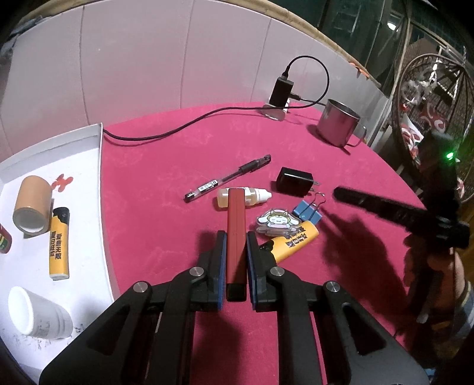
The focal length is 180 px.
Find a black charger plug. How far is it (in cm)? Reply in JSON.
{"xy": [295, 182], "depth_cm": 21.9}
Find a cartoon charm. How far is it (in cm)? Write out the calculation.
Pixel: (277, 222)
Opposite edges: (278, 209), (278, 236)
Apparent size = 236 − 209 = 27 px
Physical size ≈ 2.8 cm
Depth = focal length × physical size ÷ apparent size = 180 × 2.8 ÷ 27 = 18.7 cm
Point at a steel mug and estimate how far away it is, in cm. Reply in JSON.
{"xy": [338, 123], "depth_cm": 33.2}
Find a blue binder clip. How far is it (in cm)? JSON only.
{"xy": [309, 212], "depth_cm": 19.9}
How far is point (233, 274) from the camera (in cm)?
9.8
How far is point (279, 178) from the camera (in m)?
0.224
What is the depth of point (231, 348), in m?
0.106
